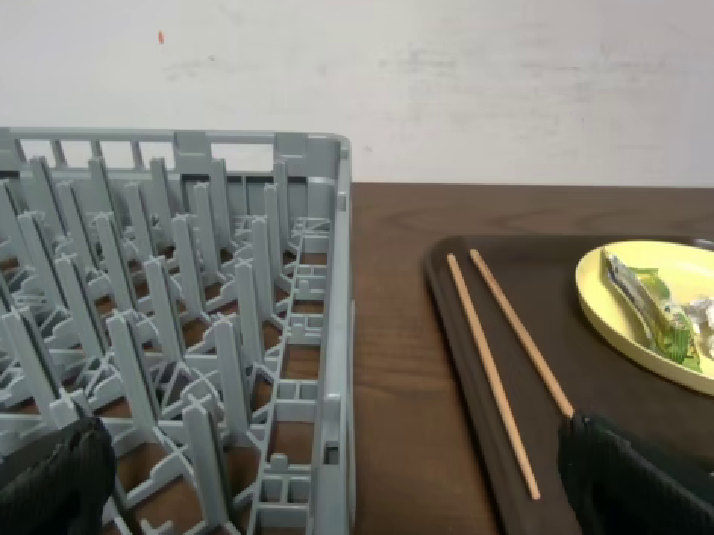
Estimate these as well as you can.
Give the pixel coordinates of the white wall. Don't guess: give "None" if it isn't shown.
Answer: (449, 70)
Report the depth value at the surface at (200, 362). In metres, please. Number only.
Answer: 0.320
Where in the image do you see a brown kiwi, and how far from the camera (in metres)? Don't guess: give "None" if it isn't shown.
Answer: None
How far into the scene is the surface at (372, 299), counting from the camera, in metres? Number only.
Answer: 0.410
